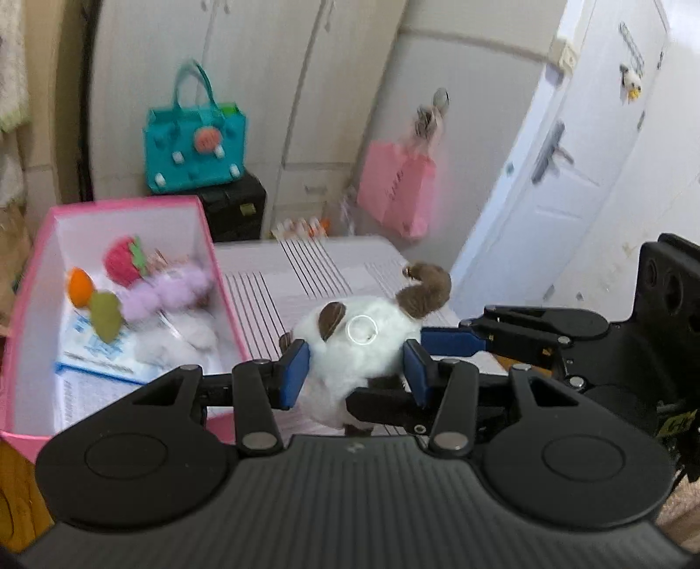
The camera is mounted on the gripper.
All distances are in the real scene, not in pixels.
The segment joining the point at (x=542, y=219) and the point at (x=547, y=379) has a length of 47.7 in.
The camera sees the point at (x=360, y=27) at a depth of 37.2 in.
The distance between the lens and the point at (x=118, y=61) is 23.3 in.
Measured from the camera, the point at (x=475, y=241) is 38.6 in away.
